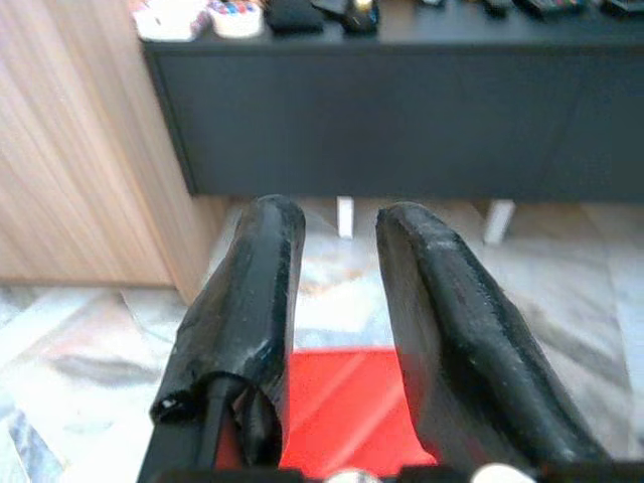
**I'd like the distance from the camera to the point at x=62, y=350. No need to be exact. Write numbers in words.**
ninety-two centimetres

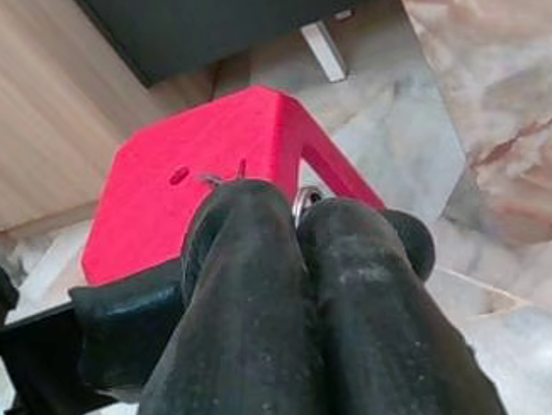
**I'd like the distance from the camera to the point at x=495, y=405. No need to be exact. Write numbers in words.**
seven centimetres

